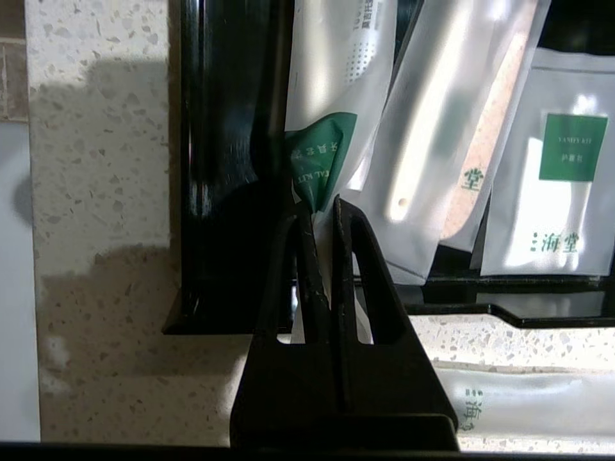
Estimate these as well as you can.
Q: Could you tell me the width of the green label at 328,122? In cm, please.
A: 2.0 cm
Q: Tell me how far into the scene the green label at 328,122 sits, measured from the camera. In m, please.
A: 0.147 m
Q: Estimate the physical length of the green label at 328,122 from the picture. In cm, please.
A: 3.1 cm
